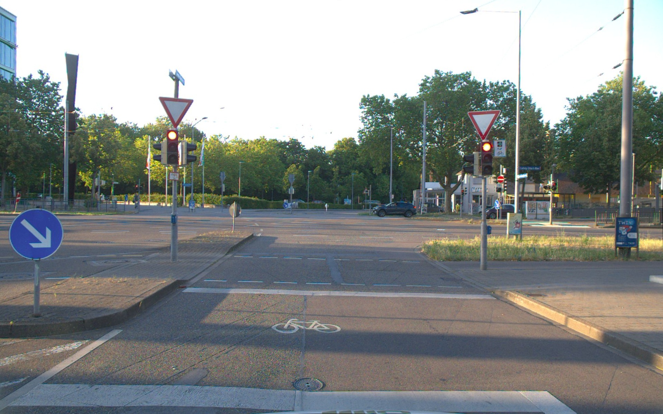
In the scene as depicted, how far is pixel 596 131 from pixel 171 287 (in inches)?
2429

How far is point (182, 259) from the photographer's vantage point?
1452cm

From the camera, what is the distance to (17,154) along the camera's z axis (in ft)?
194

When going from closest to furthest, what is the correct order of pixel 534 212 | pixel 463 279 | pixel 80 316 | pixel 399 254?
pixel 80 316
pixel 463 279
pixel 399 254
pixel 534 212

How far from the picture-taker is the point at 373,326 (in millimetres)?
7309

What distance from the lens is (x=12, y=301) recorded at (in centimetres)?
790

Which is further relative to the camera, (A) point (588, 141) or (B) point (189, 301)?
(A) point (588, 141)

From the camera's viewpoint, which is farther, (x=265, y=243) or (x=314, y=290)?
(x=265, y=243)

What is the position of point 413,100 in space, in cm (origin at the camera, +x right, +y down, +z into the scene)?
(1017, -1295, 7377)

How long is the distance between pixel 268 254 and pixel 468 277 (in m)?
6.24

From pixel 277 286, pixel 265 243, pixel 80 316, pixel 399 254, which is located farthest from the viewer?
pixel 265 243

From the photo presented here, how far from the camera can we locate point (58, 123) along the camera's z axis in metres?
71.6

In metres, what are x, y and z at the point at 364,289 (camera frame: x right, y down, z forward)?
(0.52, 1.56, 10.59)

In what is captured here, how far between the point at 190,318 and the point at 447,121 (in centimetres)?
5914

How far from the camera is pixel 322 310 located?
8.34m

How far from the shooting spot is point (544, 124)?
199 feet

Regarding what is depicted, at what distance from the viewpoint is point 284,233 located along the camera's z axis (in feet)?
85.8

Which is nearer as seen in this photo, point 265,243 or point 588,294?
point 588,294

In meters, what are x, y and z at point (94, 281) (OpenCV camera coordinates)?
(-4.25, 1.30, 9.78)

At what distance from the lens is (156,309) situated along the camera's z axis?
8114 mm

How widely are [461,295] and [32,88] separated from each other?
7301cm

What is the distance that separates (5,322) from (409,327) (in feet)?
15.8

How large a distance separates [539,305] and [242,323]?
4695 millimetres
